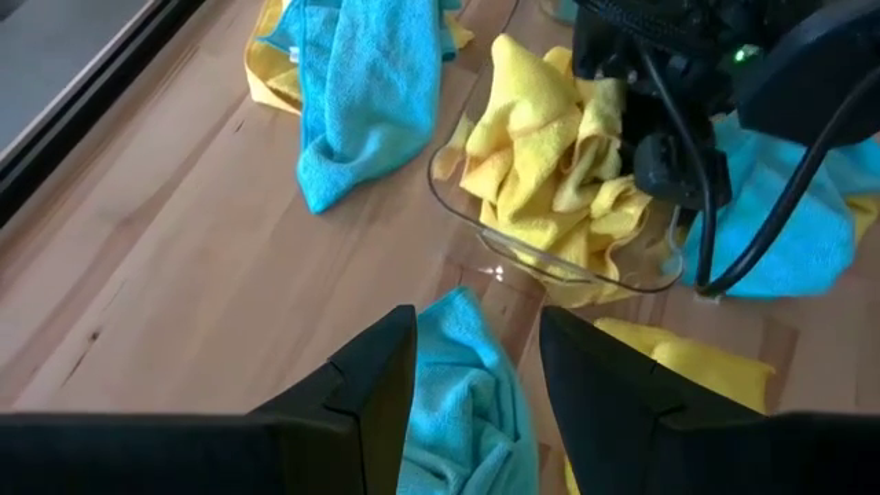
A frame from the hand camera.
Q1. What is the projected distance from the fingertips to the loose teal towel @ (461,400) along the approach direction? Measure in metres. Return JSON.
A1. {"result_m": 0.143}

